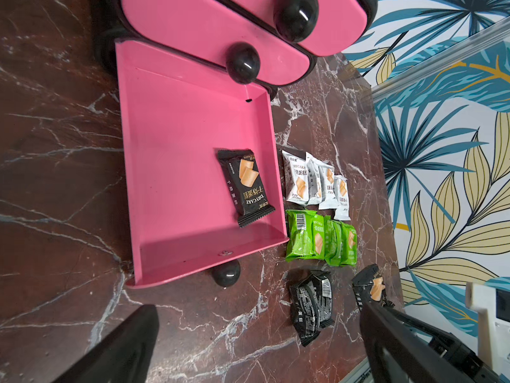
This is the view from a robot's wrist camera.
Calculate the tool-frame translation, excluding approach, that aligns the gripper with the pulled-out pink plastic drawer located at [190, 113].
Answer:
left: 7.5 cm, up: 5.2 cm
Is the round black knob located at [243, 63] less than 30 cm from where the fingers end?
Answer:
yes
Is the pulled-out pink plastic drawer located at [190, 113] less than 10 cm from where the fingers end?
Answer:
no
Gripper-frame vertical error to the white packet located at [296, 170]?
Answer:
down: 4.1 cm
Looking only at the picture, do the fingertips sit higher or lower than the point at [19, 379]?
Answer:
higher
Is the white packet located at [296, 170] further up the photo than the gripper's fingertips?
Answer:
yes
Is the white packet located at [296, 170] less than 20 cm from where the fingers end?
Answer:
no
